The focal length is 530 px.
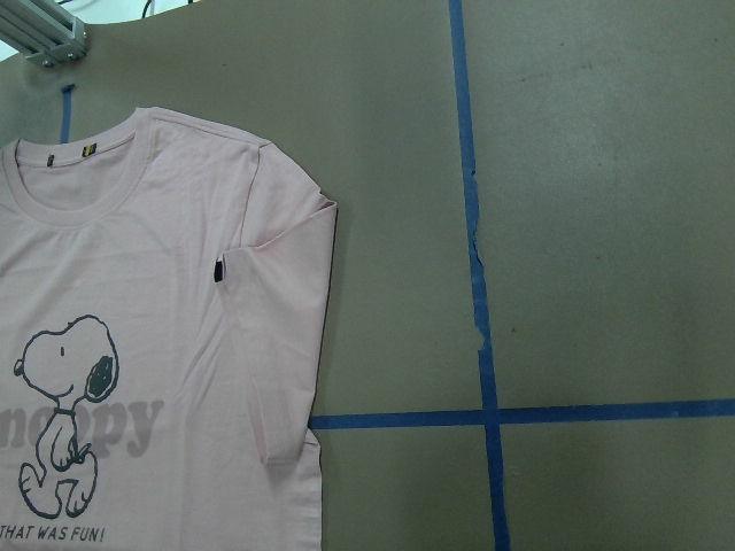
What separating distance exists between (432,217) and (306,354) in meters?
0.142

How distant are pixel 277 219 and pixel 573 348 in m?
0.249

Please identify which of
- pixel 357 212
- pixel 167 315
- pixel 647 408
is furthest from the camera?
pixel 167 315

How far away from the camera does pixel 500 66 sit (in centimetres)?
40.9

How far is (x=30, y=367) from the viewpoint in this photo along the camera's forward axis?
1.621 feet

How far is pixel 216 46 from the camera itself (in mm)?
501

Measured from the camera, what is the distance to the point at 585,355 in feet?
1.149

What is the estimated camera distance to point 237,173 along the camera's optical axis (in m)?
0.464

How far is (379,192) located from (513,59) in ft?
0.472

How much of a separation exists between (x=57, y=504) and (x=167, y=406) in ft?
0.440

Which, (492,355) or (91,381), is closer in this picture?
(492,355)

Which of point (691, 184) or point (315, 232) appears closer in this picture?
point (691, 184)

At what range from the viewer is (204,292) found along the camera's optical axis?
45.2 cm

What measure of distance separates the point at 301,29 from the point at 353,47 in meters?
0.057

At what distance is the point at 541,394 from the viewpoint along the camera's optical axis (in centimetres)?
35.4

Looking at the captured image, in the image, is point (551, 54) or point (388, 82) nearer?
point (551, 54)

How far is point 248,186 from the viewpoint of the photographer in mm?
457

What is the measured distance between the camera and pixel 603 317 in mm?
351

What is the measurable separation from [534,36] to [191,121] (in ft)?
1.004

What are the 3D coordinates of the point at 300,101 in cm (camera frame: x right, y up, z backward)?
(-5.9, 14.9, -46.0)

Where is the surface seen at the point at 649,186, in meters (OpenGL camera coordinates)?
(0.189, 0.059, -0.358)

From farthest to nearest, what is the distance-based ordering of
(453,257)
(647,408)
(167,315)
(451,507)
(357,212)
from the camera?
1. (167,315)
2. (357,212)
3. (453,257)
4. (451,507)
5. (647,408)

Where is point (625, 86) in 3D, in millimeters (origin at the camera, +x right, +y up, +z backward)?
(182, 133, -376)
